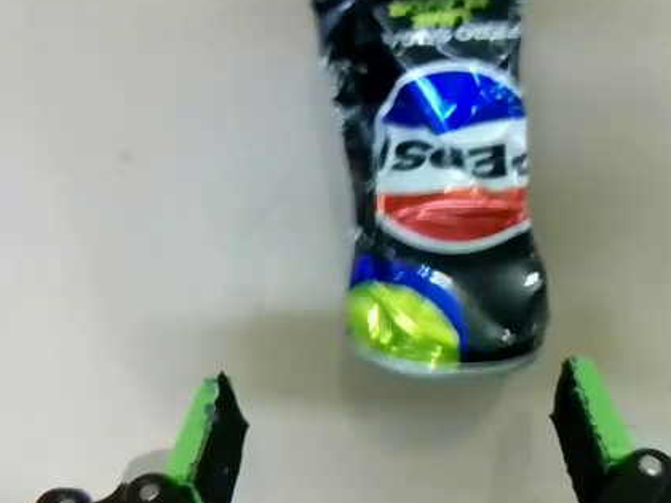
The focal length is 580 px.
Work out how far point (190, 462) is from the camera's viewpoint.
0.109 m.
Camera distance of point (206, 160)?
0.152 m.
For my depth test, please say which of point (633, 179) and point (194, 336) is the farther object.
Point (194, 336).
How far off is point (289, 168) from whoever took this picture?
0.149 m.
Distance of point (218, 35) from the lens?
0.147 m.
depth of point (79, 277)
0.164 m.
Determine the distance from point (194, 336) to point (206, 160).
0.049 m.
